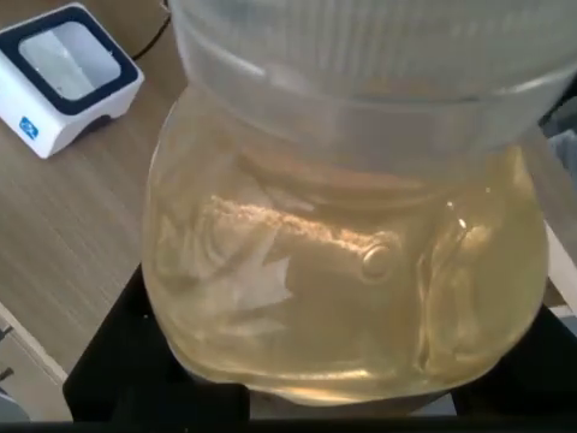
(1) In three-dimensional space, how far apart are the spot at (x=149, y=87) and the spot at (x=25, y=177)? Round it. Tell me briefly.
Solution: 18 centimeters or so.
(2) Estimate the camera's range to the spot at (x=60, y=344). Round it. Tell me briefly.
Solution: Maybe 32 centimeters.
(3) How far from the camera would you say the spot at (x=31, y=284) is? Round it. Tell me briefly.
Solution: I'd estimate 32 centimeters.
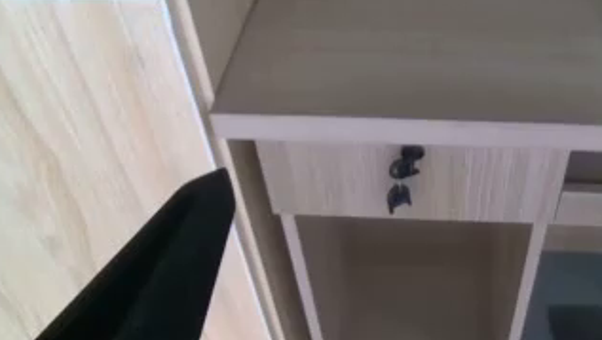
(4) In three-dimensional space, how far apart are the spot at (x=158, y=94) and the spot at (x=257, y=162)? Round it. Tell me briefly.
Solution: 12 centimeters or so.
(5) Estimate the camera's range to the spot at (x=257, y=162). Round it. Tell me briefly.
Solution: Maybe 58 centimeters.
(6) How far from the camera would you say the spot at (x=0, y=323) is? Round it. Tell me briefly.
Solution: I'd estimate 77 centimeters.
